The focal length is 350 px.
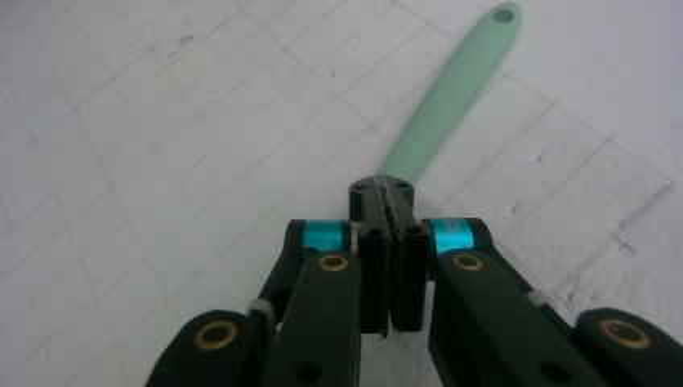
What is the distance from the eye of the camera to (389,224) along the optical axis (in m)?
0.079

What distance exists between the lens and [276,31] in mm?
159

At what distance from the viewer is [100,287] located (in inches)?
5.11

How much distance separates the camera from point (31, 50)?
0.199m

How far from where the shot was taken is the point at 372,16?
148 millimetres

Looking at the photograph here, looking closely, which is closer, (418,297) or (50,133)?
(418,297)

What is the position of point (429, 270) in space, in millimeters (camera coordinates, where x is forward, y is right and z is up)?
(77, 19, -17)

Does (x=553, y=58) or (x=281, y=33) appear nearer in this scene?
(x=553, y=58)

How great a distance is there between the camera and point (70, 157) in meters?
0.160

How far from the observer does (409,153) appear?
4.58 inches

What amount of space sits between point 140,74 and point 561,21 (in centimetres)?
18.3

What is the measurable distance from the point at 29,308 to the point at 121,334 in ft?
0.149

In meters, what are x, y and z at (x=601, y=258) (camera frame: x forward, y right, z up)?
(0.096, 0.072, -0.018)

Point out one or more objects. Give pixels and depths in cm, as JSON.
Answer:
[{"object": "green handle", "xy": [442, 105], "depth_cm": 11.9}]

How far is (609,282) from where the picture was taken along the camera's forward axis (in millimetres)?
94

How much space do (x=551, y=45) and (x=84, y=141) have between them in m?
0.200

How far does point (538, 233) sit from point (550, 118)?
40mm
